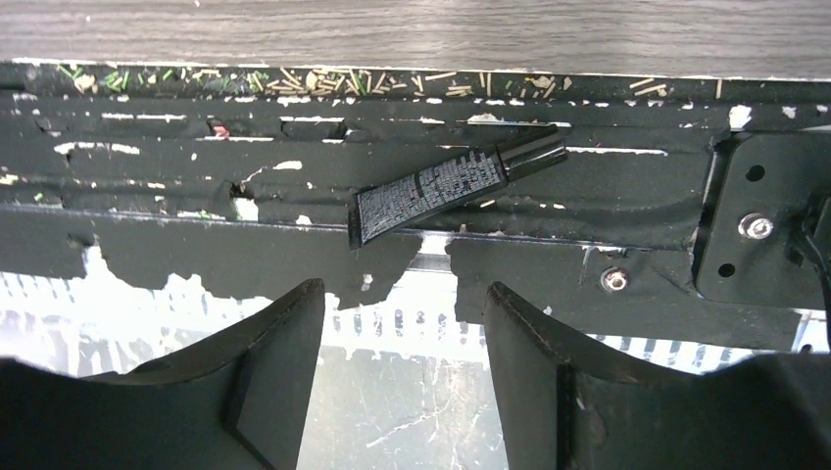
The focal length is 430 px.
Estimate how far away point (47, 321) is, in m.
0.258
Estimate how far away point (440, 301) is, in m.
0.208
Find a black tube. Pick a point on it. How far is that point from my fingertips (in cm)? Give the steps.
Where the fingertips would meet: pixel (401, 291), depth ≈ 14.9 cm
Black tube: pixel (390, 206), depth ≈ 18.0 cm
Ahead = object depth - fingertip depth = 18.0 - 14.9 = 3.1 cm
Right of the fingertips ≈ -0.5 cm
Down from the fingertips ≈ -3.2 cm
Distance = sqrt(ahead^2 + right^2 + down^2) = sqrt(3.1^2 + (-0.5)^2 + (-3.2)^2) = 4.5 cm
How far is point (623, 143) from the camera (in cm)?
17.2
